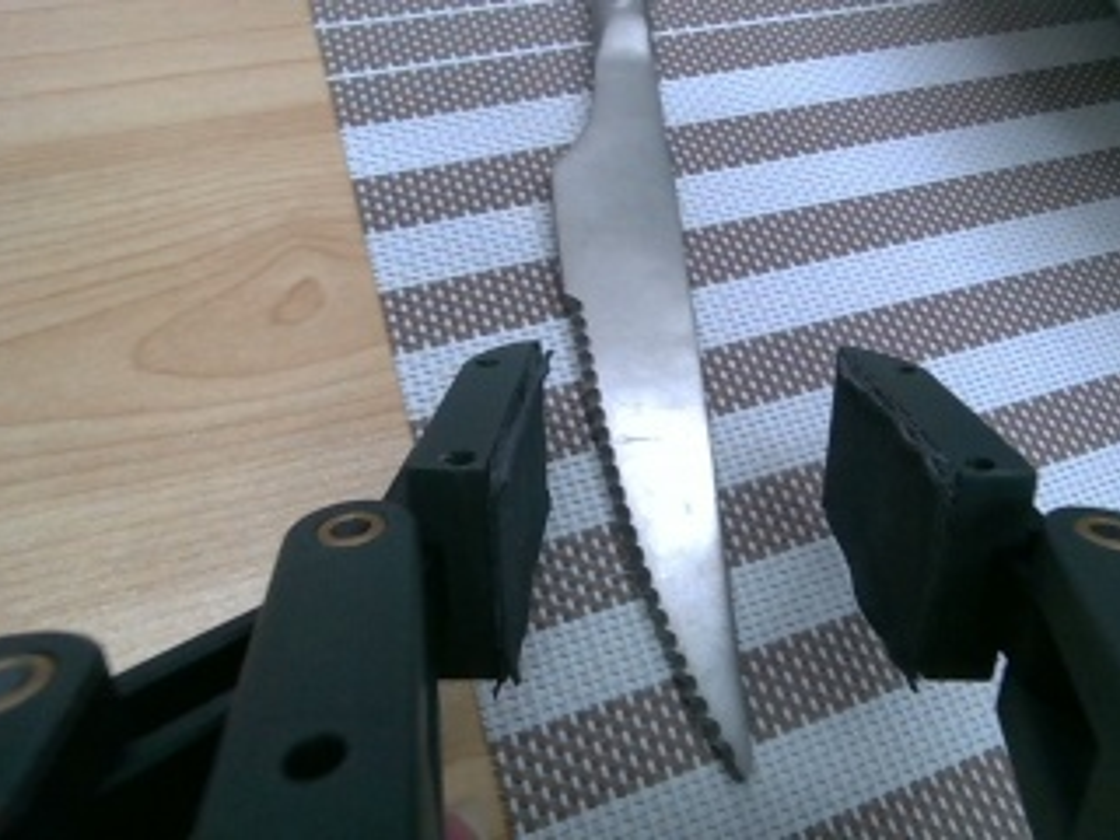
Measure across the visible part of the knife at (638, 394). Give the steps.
Actual size ≈ 1.8 cm
Edge pixels: (589, 401), (703, 385)
Size in pixels = √((703 - 589)² + (401 - 385)²) = 115 px
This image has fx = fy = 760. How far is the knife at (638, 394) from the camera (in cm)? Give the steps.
Distance = focal length · actual size / size in pixels = 760 · 1.8 / 115 = 11.9 cm
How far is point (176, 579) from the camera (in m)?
0.098
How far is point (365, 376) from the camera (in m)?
0.113
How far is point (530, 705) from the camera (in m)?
0.098
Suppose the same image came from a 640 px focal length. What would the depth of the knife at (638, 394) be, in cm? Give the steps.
Distance = focal length · actual size / size in pixels = 640 · 1.8 / 115 = 10.0 cm
